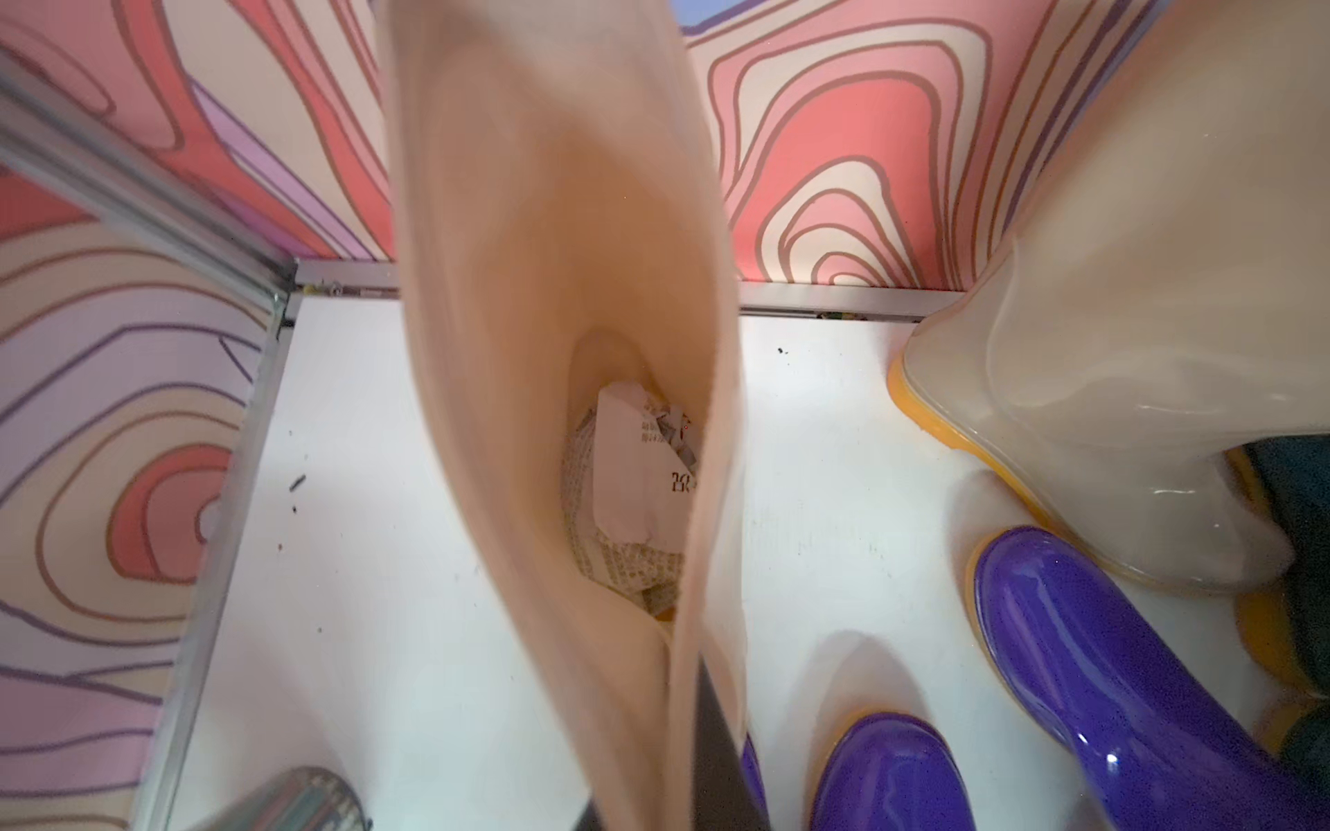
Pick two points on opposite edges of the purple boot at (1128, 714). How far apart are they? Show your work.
Physical span ≈ 7.3 cm
Edge pixels: (1079, 762), (1181, 663)
Span in pixels = sqrt((1181 - 1079)^2 + (762 - 663)^2) = 142 px
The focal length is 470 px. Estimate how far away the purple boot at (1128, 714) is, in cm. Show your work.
Distance from the camera = focal length * physical span / span in pixels = 470 * 7.3 / 142 = 24.2 cm
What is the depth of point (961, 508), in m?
0.316
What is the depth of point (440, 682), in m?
0.300
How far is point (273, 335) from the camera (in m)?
0.383
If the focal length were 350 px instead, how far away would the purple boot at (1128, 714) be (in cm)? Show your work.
Distance from the camera = focal length * physical span / span in pixels = 350 * 7.3 / 142 = 18.0 cm
